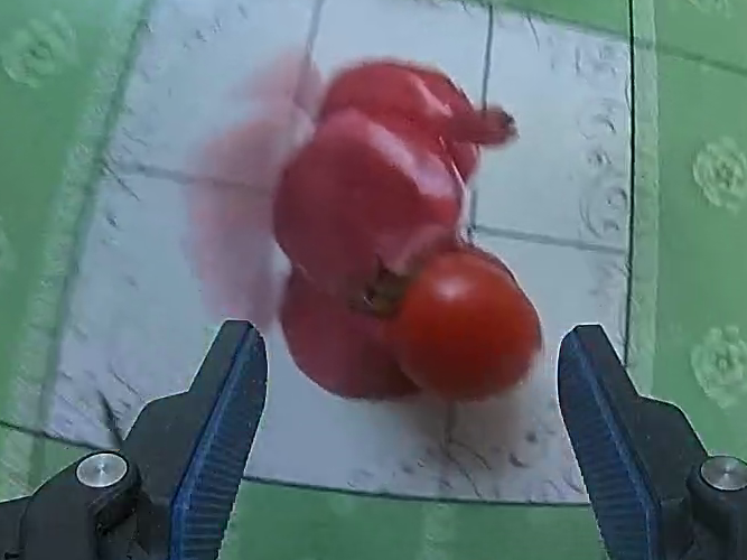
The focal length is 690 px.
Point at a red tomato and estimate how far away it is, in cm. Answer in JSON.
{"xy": [464, 327], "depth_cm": 14.1}
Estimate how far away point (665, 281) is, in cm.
18.3
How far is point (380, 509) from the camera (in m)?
0.15
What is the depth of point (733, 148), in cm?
20.3
